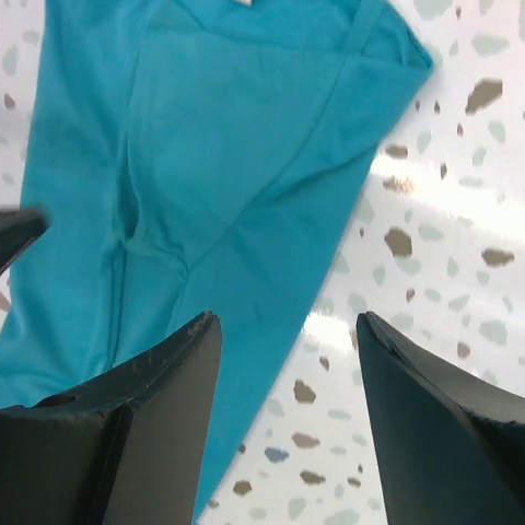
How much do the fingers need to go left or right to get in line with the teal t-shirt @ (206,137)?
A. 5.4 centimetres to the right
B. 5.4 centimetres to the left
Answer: B. 5.4 centimetres to the left
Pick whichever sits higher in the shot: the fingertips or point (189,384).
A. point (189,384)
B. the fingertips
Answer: B. the fingertips
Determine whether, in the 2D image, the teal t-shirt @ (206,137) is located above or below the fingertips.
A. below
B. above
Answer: B. above
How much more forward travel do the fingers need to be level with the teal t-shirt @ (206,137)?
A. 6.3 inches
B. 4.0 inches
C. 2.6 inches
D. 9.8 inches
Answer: A. 6.3 inches
